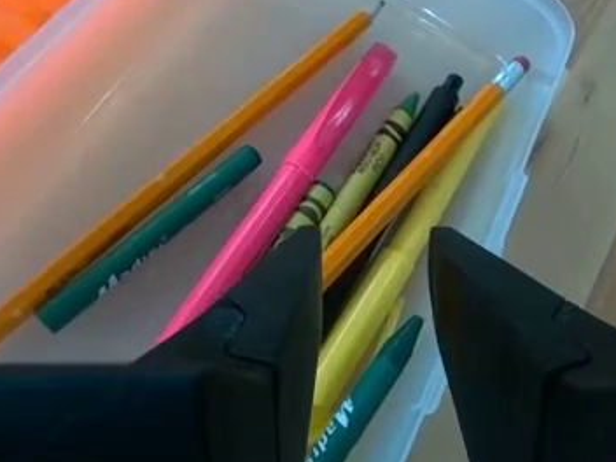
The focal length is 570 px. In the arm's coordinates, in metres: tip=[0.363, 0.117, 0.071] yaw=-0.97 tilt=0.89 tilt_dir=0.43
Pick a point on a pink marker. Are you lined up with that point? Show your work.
Pink marker: pixel (291, 189)
Going straight down, the gripper lands at: (316, 337)
Error right in the image ~ -0.012 m
Error up in the image ~ 0.040 m
Image right, in the arm's axes = (cos(yaw), sin(yaw)) = (cos(-0.97), sin(-0.97)) = (0.565, -0.825)
Image up, in the arm's axes = (-sin(yaw), cos(yaw)) = (0.825, 0.565)
Move = error right * image right + error up * image up = -0.012 * (0.565, -0.825) + 0.040 * (0.825, 0.565) = (0.026, 0.033) m
Goal = tip + move = (0.363, 0.117) + (0.026, 0.033) = (0.389, 0.150) m
Distance to move = sqrt(0.026**2 + 0.033**2) = 0.042 m
Lined up (within 0.02 m)? 0.042 >= 0.02, so no
